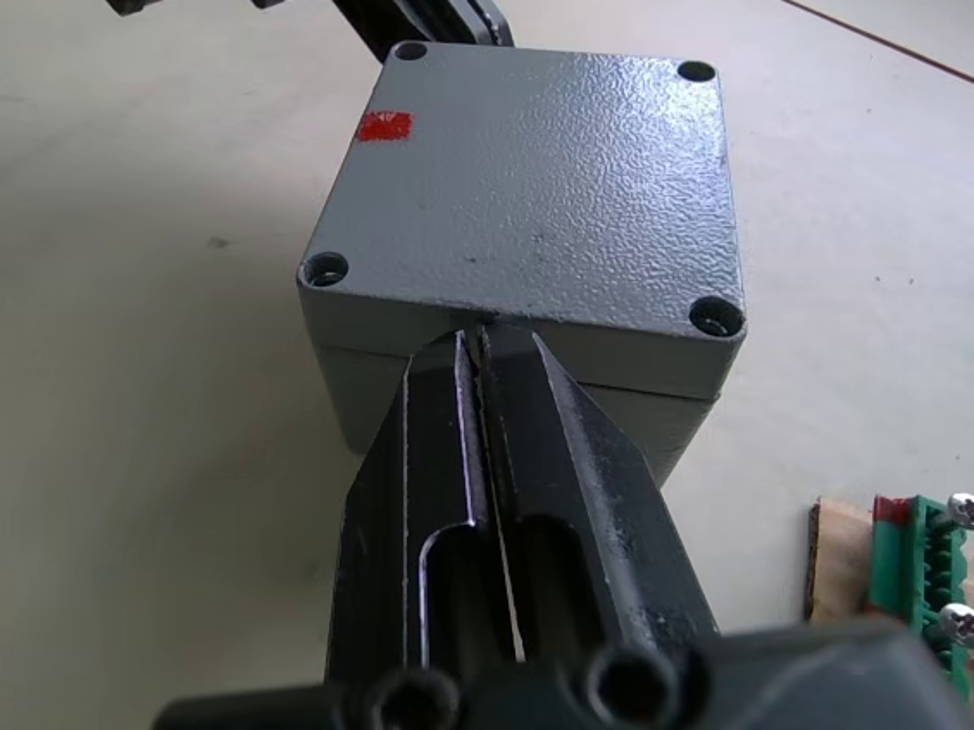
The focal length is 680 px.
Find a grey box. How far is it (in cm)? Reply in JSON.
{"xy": [547, 190], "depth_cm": 11.2}
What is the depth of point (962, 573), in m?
0.115
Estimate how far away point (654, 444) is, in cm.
11.7
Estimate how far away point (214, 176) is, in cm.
19.9
